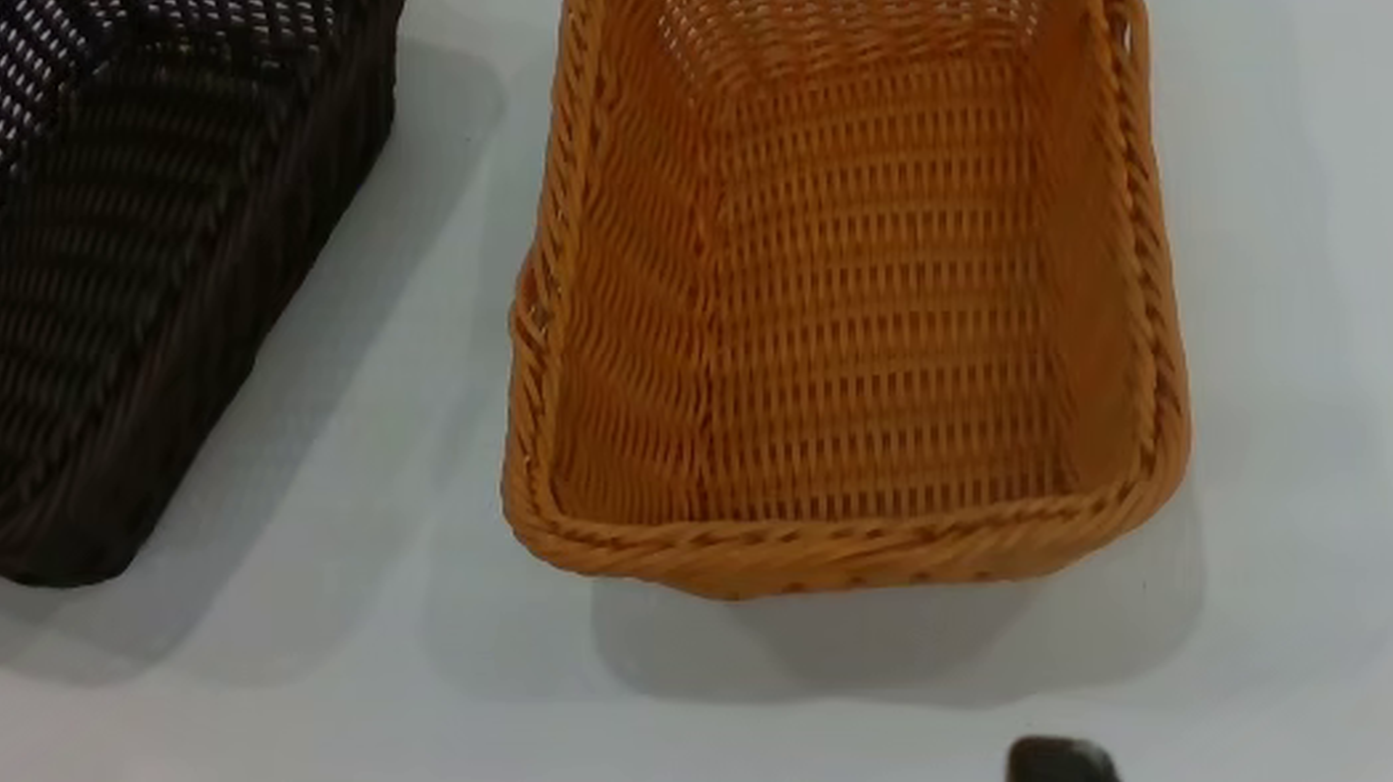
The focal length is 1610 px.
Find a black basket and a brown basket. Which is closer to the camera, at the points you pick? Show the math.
Black basket: pixel (163, 158), depth ~ 64.1 cm
Brown basket: pixel (852, 211), depth ~ 57.9 cm
Depths: 57.9 < 64.1
Closer: brown basket
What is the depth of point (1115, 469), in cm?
45.7
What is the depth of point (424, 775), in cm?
50.4
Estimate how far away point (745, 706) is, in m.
0.499
